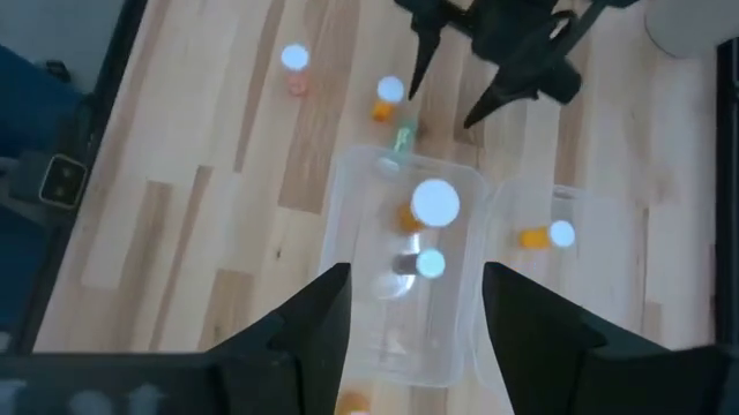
1. Horizontal direction for moving the round white cap at column 560, row 229 to the small bottle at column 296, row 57? (left/right)
1) right 2) left
2
2. The round white cap at column 560, row 229 won't move. To reach it, does the small bottle go up or down in the image?
1) down 2) up
1
